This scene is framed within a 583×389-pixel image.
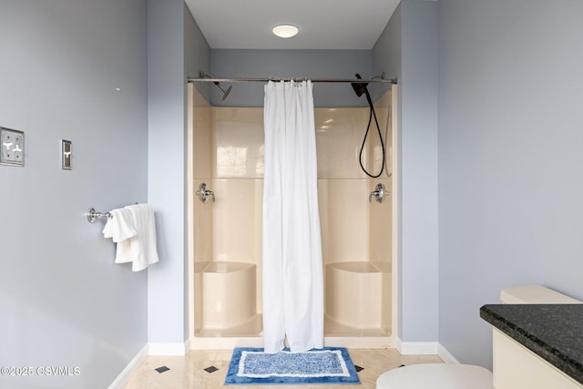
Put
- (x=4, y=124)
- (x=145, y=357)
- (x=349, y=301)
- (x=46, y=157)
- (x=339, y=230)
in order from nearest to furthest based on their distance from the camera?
(x=4, y=124), (x=46, y=157), (x=145, y=357), (x=349, y=301), (x=339, y=230)

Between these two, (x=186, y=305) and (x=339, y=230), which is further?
(x=339, y=230)

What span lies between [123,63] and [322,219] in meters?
2.06

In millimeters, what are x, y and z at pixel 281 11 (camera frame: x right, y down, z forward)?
(-76, -1327, 2779)

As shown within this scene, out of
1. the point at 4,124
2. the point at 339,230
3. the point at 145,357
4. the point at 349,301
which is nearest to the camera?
the point at 4,124

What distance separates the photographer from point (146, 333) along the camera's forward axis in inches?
100

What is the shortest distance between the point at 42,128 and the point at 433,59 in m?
2.34

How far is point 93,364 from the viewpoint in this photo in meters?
1.83

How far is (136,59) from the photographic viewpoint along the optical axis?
7.78 feet

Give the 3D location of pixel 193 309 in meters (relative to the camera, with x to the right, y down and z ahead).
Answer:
(-0.69, 0.81, 2.70)

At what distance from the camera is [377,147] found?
3154mm

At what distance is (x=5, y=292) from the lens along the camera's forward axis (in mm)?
1260

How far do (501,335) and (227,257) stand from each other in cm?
279

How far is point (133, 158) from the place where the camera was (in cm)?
234

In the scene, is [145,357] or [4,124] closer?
[4,124]

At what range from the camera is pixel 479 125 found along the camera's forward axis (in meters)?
2.05

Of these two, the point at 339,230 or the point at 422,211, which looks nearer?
the point at 422,211

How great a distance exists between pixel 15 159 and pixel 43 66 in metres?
0.40

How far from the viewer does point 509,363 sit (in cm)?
92

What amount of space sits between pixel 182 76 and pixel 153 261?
4.01 feet

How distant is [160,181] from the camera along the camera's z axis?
8.43 feet

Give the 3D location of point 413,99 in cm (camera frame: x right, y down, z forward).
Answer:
(83, -64, 261)

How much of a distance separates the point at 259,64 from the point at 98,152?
2.03m
